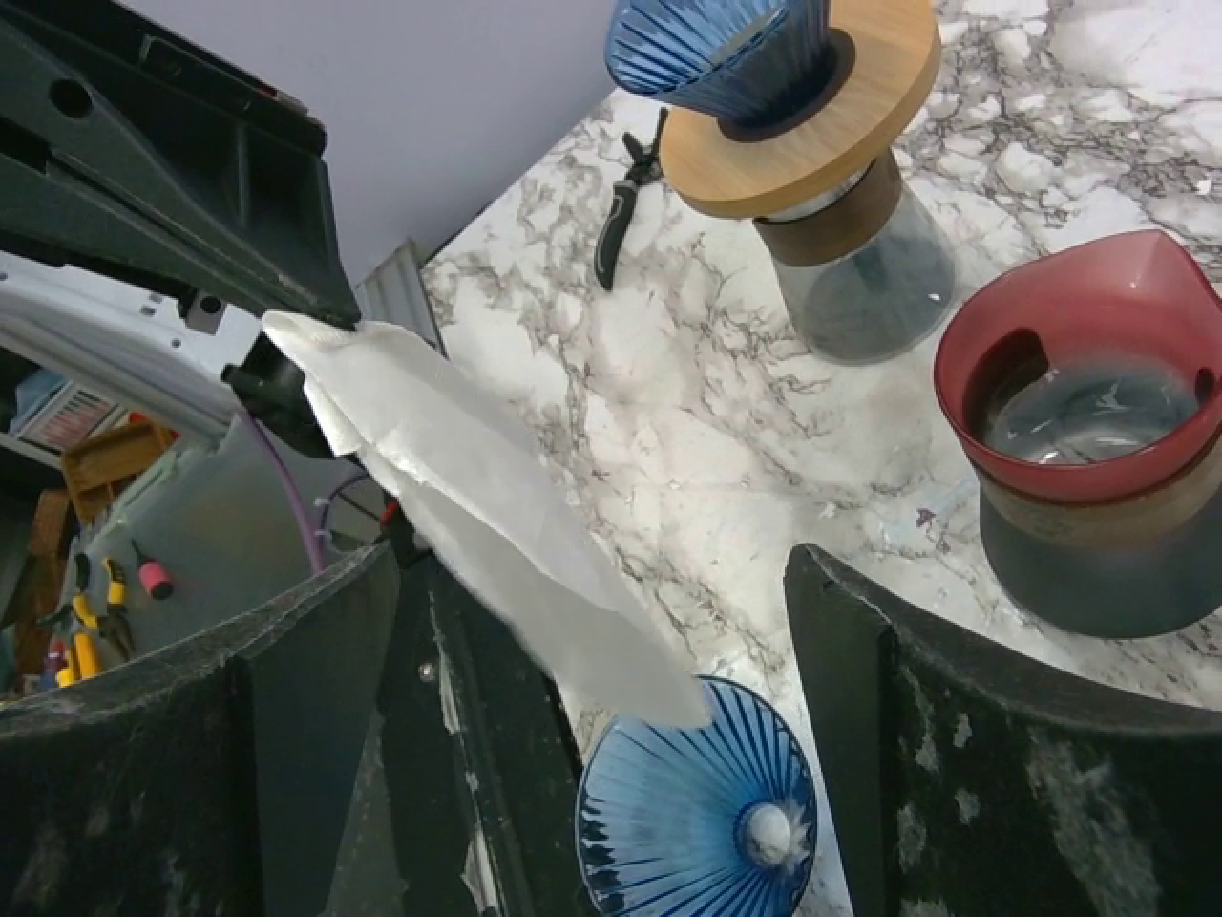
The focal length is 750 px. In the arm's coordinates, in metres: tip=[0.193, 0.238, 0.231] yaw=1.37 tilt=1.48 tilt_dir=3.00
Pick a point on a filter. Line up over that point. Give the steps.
Filter: at (697, 820)
Spot straight below the gripper: (893, 766)
Offset right in the image ≈ -0.078 m
Offset up in the image ≈ -0.017 m
Image right, in the arm's axes = (cos(yaw), sin(yaw)) = (cos(1.37), sin(1.37)) = (0.199, 0.980)
Image up, in the arm's axes = (-sin(yaw), cos(yaw)) = (-0.980, 0.199)
Move = offset right × image right + offset up × image up = -0.078 × (0.199, 0.980) + (-0.017) × (-0.980, 0.199) = (0.001, -0.080) m
New position = tip + move = (0.193, 0.238) + (0.001, -0.080) = (0.194, 0.158) m
Length of the move = √(0.001² + (-0.080)²) = 0.080 m
Already lined up (within 0.02 m)? 0.080 ≥ 0.02, so no
